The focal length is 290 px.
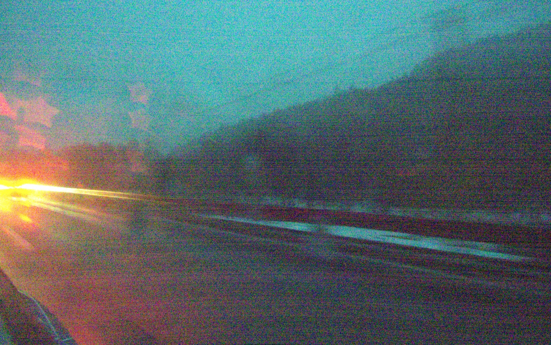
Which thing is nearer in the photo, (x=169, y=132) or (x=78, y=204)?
(x=169, y=132)

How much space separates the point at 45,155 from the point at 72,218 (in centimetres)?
4872

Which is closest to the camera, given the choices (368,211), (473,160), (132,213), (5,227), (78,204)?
(368,211)

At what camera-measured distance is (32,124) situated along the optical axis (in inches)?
135

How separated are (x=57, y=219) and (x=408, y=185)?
6822 cm

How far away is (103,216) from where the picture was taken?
10546 mm

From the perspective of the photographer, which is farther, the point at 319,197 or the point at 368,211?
the point at 319,197

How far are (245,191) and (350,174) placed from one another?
27075mm

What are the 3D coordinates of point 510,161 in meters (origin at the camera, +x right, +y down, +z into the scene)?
(53.76, -2.22, 64.36)

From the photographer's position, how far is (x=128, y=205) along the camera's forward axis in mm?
14616

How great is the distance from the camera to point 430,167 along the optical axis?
55.2 m

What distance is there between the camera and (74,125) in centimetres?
347

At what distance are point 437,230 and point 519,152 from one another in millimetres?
30687

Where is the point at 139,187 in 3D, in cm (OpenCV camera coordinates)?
(-3431, 410, 7430)

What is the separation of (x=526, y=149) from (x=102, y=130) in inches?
3324

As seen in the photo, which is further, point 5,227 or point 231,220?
point 231,220

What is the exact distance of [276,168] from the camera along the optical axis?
192ft

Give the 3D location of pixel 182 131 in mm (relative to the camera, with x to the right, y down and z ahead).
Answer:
(-930, -405, 2992)

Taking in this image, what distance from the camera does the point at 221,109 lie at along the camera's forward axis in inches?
101

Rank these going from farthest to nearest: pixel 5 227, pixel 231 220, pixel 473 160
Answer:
pixel 473 160 → pixel 231 220 → pixel 5 227

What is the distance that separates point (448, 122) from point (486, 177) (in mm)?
68313

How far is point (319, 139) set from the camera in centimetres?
7734

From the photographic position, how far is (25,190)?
1784cm
